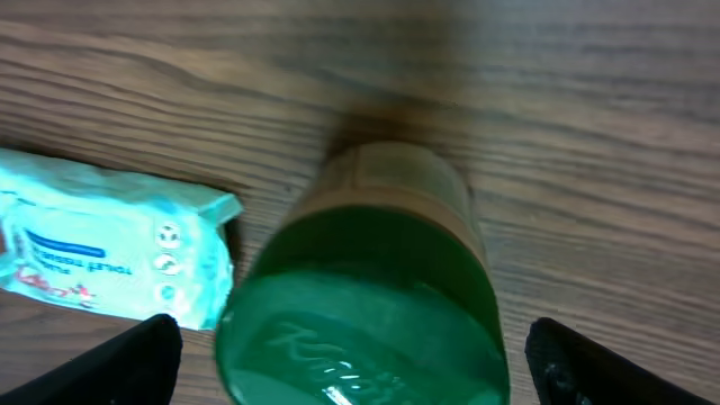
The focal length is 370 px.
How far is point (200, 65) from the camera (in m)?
0.14
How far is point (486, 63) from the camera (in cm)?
12.5
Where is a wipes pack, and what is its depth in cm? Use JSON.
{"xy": [114, 251], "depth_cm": 15.9}
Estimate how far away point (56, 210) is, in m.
0.15
